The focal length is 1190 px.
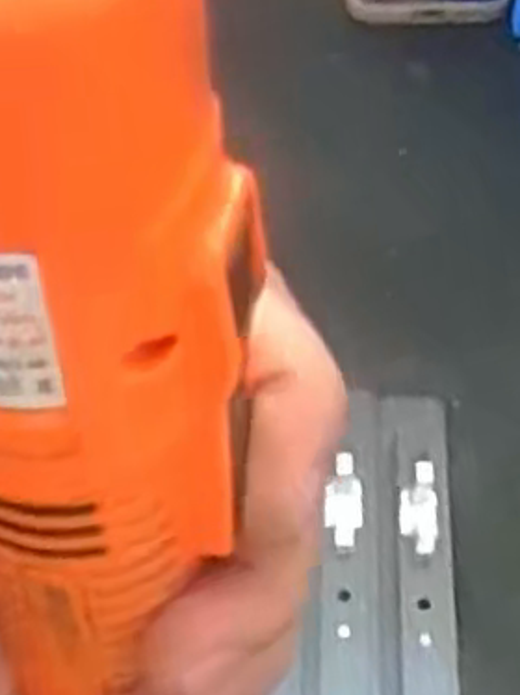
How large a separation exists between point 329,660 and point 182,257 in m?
0.247

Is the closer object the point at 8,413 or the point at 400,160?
the point at 8,413

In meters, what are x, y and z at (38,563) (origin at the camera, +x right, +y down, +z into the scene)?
(-0.032, 0.032, 0.180)

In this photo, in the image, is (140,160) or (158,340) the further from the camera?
(158,340)

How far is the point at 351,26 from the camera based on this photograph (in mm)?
545

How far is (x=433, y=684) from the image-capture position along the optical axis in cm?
35.5

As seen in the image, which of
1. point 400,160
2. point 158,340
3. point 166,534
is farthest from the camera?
point 400,160

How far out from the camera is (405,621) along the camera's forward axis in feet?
1.202

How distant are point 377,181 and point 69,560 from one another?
36.2 cm

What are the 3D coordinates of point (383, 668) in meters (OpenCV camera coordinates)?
(0.037, 0.096, 0.358)

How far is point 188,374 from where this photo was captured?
0.501 ft

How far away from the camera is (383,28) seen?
546 mm

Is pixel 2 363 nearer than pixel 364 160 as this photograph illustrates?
Yes

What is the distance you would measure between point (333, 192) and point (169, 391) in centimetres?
37.7

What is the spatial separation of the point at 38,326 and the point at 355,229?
0.392 meters

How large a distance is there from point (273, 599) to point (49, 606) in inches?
1.39

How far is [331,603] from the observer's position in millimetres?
371

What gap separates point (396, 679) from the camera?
0.356 meters

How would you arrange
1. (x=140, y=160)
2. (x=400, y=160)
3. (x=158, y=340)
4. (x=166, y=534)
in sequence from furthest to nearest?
1. (x=400, y=160)
2. (x=166, y=534)
3. (x=158, y=340)
4. (x=140, y=160)

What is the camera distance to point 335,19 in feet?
1.783

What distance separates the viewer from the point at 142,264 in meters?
0.136

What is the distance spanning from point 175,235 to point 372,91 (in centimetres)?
41.0

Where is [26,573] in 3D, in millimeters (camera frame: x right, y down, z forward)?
(-34, 34, 183)
